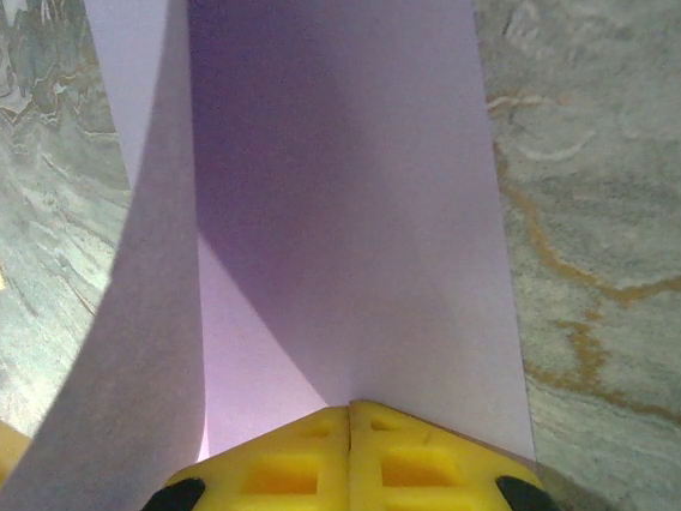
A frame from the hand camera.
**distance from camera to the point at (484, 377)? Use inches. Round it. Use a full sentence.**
The point at (484, 377) sits 3 inches from the camera.

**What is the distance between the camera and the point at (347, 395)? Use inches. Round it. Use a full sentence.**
The camera's distance to the point at (347, 395) comes out to 4 inches.

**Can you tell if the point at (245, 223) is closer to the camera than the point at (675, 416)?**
No

